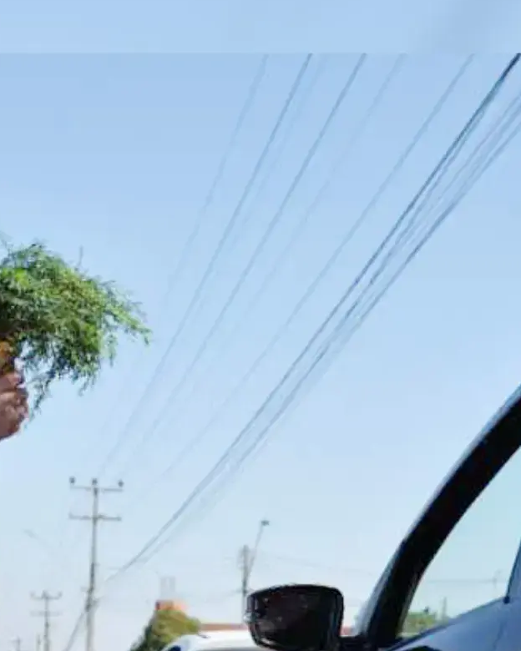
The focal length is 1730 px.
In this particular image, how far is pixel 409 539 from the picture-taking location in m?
3.62

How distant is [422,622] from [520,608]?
0.90 metres

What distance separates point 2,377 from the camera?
360 centimetres

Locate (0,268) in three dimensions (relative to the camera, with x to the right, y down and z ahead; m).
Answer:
(-0.62, -0.14, 4.09)

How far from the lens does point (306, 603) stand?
355 centimetres

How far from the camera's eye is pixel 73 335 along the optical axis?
4030 mm

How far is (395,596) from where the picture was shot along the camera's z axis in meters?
3.67

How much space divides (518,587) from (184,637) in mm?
7465

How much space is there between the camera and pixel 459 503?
3426 millimetres

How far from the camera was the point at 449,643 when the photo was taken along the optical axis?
2.93m

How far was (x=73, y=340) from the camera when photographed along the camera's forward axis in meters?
4.03

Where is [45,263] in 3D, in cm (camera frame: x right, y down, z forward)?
(-51, -15, 410)

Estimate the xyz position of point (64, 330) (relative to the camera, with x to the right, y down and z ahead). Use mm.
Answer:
(-455, 10, 4011)

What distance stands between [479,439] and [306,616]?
56 cm

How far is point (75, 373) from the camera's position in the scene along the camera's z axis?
4045 millimetres
